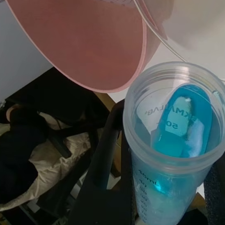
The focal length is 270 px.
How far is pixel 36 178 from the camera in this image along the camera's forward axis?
39.11 inches

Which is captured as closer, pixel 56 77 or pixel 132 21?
pixel 132 21

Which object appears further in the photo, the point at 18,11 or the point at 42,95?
the point at 42,95

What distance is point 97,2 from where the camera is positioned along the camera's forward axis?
24.7 centimetres

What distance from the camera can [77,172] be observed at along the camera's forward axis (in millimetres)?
1035

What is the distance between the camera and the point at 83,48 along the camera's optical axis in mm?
245

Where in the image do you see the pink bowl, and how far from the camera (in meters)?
(79,36), 0.248 meters

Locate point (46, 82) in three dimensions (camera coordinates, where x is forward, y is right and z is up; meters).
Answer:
(0.883, -0.209, 0.095)

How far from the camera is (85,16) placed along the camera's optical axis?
0.250m

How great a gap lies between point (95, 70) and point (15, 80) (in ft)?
1.482

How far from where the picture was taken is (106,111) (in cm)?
107.1

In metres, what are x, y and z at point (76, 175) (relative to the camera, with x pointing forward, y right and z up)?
(1.035, -0.134, -0.240)

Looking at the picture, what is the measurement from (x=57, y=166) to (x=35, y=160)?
0.080m

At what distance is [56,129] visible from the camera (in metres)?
0.964

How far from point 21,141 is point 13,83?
0.310 m

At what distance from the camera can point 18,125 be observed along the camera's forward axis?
912 mm

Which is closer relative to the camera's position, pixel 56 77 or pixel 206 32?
pixel 206 32

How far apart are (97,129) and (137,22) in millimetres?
825
